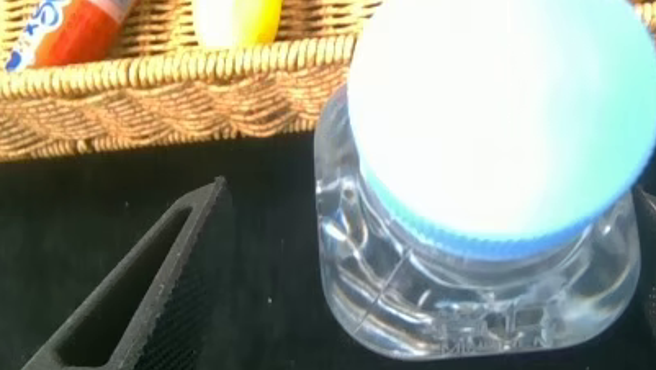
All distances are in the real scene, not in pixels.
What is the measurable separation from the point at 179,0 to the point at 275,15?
67 millimetres

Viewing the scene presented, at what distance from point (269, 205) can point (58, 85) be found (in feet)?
0.289

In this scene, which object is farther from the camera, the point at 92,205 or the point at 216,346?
the point at 92,205

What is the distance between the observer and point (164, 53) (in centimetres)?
25.7

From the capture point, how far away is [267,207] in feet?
0.767

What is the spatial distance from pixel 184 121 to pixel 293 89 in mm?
53

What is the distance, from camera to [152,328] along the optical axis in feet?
0.289

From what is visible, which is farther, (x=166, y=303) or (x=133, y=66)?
(x=133, y=66)

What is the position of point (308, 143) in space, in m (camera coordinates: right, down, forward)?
(-0.008, -0.018, 0.237)

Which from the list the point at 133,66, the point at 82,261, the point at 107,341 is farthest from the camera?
the point at 82,261

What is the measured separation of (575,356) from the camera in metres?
0.195

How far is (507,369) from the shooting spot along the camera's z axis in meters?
0.199

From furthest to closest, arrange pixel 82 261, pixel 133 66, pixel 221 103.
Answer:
pixel 82 261, pixel 221 103, pixel 133 66

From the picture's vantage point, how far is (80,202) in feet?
0.821

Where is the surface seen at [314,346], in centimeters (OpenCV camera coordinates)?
(-0.5, 6.6, 21.5)

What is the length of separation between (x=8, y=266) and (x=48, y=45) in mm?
98

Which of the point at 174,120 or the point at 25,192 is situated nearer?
the point at 174,120

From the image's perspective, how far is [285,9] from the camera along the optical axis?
0.251 m

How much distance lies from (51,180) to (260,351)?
12.5 cm

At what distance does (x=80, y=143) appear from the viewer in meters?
0.251

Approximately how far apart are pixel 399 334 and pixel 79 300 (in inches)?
7.47

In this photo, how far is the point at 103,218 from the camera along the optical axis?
24.6cm

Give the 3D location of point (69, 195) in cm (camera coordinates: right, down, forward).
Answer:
(-11.5, 0.5, 25.2)
